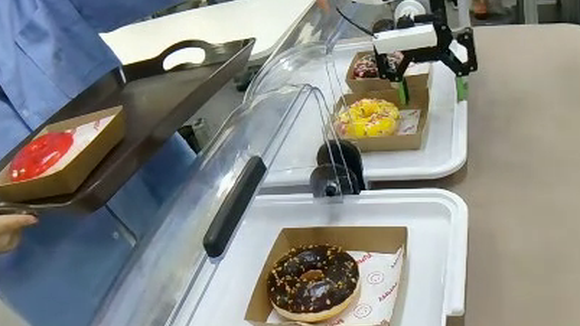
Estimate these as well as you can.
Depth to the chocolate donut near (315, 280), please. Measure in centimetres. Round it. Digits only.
51
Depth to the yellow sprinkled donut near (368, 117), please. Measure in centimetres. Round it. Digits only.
74
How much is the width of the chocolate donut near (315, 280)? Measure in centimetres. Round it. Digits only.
9
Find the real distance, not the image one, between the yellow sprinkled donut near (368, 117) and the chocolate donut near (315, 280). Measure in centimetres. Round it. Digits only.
31
